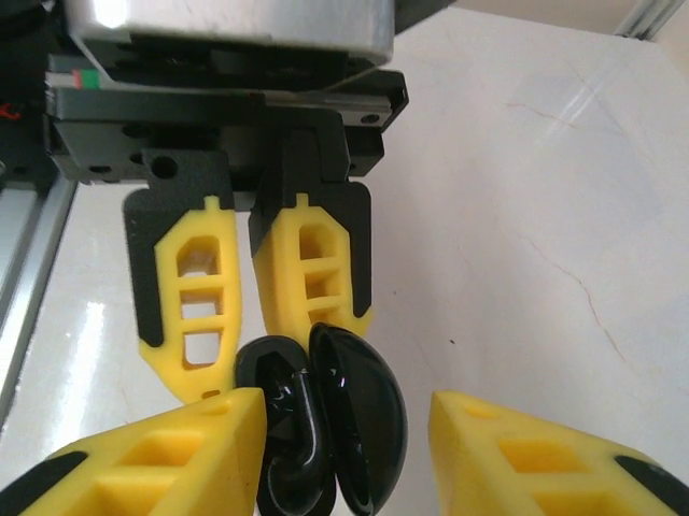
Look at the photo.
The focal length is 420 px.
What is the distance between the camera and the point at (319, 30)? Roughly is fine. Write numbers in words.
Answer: seven centimetres
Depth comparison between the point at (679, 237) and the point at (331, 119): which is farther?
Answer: the point at (679, 237)
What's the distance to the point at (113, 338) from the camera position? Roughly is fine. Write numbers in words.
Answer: twenty-seven centimetres
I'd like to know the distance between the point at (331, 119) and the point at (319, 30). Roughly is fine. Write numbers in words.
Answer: five centimetres
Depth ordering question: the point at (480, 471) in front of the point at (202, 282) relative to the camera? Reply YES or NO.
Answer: YES
